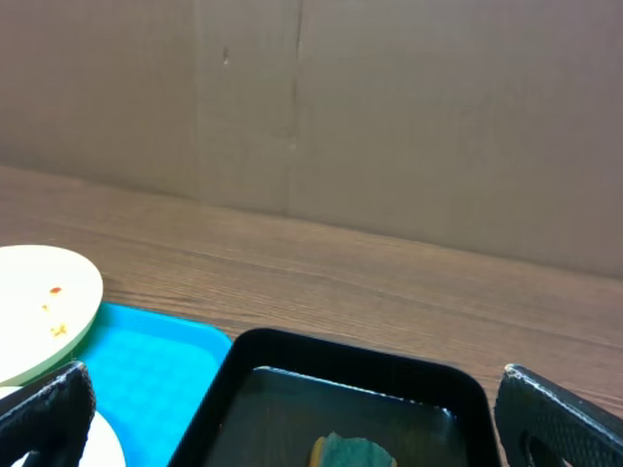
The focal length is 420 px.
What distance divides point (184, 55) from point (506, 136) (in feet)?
1.474

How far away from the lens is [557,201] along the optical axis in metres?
0.560

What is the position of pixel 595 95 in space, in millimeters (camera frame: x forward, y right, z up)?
(500, 329, 161)

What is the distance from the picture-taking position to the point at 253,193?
0.658 meters

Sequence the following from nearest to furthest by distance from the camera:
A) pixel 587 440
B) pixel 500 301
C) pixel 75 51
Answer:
1. pixel 587 440
2. pixel 500 301
3. pixel 75 51

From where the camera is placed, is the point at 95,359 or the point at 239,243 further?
the point at 239,243

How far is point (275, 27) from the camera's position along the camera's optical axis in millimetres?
547

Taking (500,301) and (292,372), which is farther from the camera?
(500,301)

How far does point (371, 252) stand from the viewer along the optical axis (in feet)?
1.902

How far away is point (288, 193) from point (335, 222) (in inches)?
3.29

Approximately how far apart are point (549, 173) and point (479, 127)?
107mm

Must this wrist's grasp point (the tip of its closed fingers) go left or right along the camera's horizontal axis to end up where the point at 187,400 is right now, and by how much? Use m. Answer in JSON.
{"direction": "left", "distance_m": 0.089}

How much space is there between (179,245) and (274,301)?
6.63 inches

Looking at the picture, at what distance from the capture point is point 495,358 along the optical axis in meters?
0.404

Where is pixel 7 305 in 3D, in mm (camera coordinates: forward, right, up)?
(375, -283, -67)

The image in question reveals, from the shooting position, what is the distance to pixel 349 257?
56.1 cm

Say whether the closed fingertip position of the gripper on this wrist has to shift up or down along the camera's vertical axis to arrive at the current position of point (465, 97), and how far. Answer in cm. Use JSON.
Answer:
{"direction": "up", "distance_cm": 20.4}

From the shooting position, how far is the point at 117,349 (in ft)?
1.157

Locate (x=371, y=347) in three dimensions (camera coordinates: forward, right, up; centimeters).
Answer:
(40.0, 5.6, -10.7)

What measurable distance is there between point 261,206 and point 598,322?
18.19 inches

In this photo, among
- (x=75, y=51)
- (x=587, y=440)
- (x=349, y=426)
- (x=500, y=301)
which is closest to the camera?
(x=587, y=440)

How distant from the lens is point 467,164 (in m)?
0.566

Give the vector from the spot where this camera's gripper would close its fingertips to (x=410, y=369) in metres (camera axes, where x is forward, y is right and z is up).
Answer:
(0.233, 0.081, -0.070)

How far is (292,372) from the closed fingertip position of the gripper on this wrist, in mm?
266

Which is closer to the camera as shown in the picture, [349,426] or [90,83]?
[349,426]

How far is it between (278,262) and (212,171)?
0.221 metres

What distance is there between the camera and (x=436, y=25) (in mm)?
506
